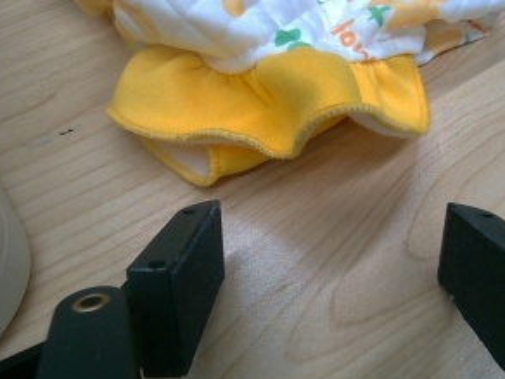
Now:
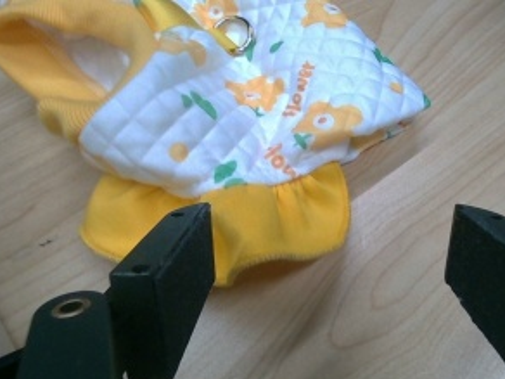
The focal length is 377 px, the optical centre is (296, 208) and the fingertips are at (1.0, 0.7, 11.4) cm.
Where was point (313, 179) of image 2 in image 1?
[387, 67]
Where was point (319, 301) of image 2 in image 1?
[391, 207]
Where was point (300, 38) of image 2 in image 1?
out of view
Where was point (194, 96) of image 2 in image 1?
out of view
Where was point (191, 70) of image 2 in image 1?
out of view
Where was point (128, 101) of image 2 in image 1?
out of view
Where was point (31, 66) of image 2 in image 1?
out of view
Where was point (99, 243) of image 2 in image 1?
[130, 119]
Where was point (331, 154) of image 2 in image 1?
[406, 44]
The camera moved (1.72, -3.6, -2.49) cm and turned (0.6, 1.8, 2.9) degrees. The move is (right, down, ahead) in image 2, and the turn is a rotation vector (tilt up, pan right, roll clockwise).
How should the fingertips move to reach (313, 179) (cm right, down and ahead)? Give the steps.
Match in image 1: (387, 67)
Lens distortion: small
Without the rotation = (387, 67) rotated by (-0.6, -1.8, -2.9) degrees = (367, 68)
Shift in y = 68 - 179 = -111 px
Pixels from centre = 68 - 208 = -140 px
Depth = (focal length × move down - pixels from centre × move ahead) / shift = (377 × (-3.6) - (-140) × (-2.49)) / (-111) = (-1357.2 - 348.6) / (-111) = -1705.8 / (-111) = 15.4 cm
Right of the camera = (x - centre x) × depth / focal length = (313 - 296) × 15.4 / 377 = 0.7 cm
Down from the camera = (y - centre y) × depth / focal length = (179 - 208) × 15.4 / 377 = -1.2 cm
From the fingertips = (right, down, depth) - fingertips = (0.7, -1.2, 15.4) - (1.0, 0.7, 11.4) = (-0.3, -1.9, 4.0) cm
Between the fingers? no
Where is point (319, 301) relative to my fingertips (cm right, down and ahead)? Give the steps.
Match in image 1: (391, 207)
Lens distortion: small
Without the rotation = (391, 207) rotated by (-0.6, -1.8, -2.9) degrees = (378, 206)
Shift in y = 206 - 301 = -95 px
Pixels from centre = 206 - 208 = -2 px
Depth = (focal length × move down - pixels from centre × move ahead) / shift = (377 × (-3.6) - (-2) × (-2.49)) / (-95) = (-1357.2 - 4.98) / (-95) = -1362.18 / (-95) = 14.3 cm
Right of the camera = (x - centre x) × depth / focal length = (319 - 296) × 14.3 / 377 = 0.9 cm
Down from the camera = (y - centre y) × depth / focal length = (301 - 208) × 14.3 / 377 = 3.5 cm
From the fingertips = (right, down, depth) - fingertips = (0.9, 3.5, 14.3) - (1.0, 0.7, 11.4) = (-0.1, 2.8, 2.9) cm
Between the fingers? no
